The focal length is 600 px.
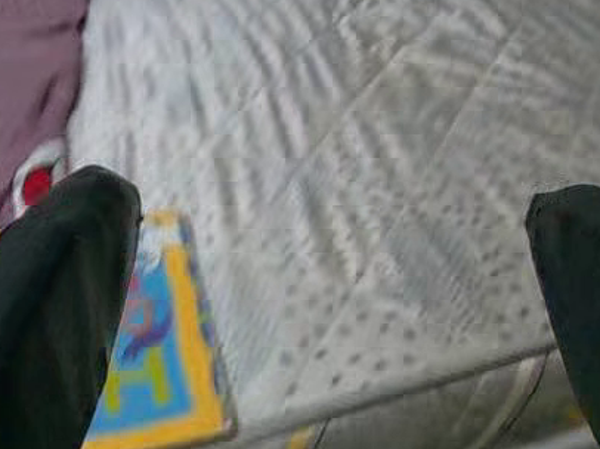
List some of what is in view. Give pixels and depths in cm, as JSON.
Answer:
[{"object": "book", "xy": [132, 368], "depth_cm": 36.8}]

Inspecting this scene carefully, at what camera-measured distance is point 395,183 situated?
19.27 inches

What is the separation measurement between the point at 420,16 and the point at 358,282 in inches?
15.67

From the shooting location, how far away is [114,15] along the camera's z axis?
2.387 feet

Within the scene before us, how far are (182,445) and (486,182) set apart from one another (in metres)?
0.303

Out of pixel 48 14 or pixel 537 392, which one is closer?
pixel 537 392

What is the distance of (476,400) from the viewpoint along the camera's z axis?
37.3 cm

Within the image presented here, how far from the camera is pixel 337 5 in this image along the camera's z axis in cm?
71.6

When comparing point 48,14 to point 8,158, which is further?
point 48,14

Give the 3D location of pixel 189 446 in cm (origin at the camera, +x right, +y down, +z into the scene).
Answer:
(-6.1, 12.3, 34.2)

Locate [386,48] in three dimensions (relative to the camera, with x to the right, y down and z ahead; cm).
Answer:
(9.4, -19.1, 63.9)

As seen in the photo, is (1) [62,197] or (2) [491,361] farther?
(2) [491,361]

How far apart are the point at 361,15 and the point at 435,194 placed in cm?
31.3

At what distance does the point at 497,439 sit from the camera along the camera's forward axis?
385 mm

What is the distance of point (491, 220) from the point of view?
0.455 metres

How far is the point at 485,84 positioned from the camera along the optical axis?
0.582 m

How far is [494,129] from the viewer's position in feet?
1.744

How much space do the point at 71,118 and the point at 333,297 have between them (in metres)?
0.333
